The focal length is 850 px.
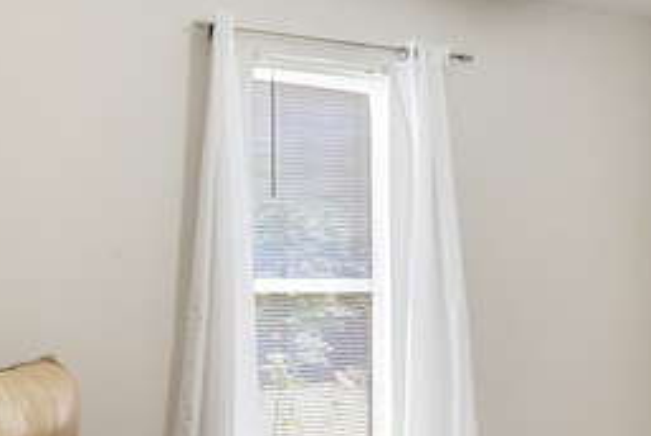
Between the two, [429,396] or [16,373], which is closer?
[16,373]

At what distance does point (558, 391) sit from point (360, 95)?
5.39ft

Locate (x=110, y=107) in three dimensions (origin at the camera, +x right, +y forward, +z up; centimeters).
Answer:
(-79, 319, 40)

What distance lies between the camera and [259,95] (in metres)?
3.47

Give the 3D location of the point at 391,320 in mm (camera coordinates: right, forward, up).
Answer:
(277, 3560, -437)

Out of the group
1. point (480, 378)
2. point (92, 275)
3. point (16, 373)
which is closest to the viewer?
point (16, 373)

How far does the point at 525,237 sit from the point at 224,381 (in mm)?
1628

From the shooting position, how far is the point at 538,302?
392cm

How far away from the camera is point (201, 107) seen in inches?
131

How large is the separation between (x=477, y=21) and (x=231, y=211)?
1527 millimetres

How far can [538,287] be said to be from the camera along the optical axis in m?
3.93

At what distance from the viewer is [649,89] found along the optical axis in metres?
4.30

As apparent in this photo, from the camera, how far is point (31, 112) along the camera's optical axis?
10.1ft

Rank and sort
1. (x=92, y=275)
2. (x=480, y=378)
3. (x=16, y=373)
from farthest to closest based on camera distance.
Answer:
(x=480, y=378) > (x=92, y=275) > (x=16, y=373)

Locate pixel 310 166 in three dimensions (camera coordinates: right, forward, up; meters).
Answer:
(-0.06, 3.53, 0.20)

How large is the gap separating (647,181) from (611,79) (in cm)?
53

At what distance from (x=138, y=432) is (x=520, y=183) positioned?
2031 mm

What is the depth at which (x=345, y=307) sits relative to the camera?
357 cm

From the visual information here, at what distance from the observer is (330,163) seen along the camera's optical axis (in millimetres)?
3573

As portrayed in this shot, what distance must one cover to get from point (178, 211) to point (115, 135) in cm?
36

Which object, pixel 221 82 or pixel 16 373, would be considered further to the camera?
pixel 221 82

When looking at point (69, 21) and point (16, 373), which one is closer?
point (16, 373)

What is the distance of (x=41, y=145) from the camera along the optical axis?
308 cm
